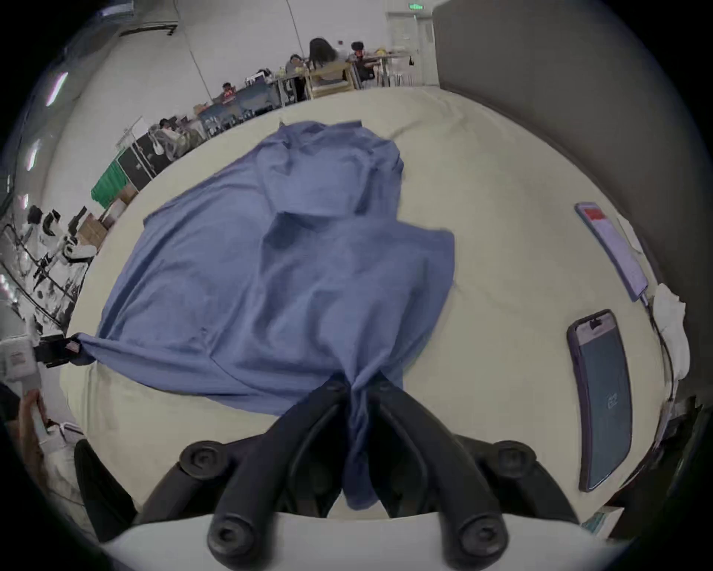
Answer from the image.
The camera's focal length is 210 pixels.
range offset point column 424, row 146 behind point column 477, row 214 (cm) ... 9.2
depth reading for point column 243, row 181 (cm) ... 31.6
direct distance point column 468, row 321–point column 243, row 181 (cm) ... 40.0
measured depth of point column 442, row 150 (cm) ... 27.9
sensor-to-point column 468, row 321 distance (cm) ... 15.2
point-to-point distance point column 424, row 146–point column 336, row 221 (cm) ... 20.7
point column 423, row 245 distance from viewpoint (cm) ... 21.1
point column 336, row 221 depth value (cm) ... 25.1
